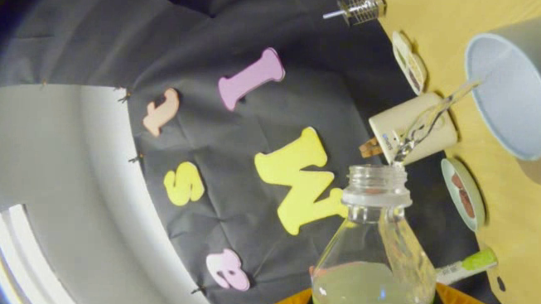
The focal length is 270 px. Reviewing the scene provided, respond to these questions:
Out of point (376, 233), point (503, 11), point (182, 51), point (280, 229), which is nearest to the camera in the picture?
point (376, 233)

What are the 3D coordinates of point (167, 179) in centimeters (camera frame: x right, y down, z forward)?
(-56.7, 14.4, 134.9)

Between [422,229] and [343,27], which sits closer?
[422,229]

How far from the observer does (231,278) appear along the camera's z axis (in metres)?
1.203

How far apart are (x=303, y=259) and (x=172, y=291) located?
121.3 cm

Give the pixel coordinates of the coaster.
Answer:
(463,193)

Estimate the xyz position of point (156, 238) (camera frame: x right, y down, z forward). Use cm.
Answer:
(-79.2, 57.6, 151.7)

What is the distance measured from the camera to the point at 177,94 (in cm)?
124.5

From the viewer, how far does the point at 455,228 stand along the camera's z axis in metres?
0.663

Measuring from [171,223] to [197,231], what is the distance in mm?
220

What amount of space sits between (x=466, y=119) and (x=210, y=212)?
110.8 centimetres

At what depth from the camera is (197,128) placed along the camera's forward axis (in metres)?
1.185

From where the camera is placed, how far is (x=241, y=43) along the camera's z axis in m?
1.031

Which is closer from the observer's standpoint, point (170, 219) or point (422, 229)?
point (422, 229)

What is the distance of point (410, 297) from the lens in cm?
7.9

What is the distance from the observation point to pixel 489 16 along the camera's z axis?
18.7cm

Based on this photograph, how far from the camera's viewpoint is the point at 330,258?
10.4 cm

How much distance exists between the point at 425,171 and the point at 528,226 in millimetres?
444
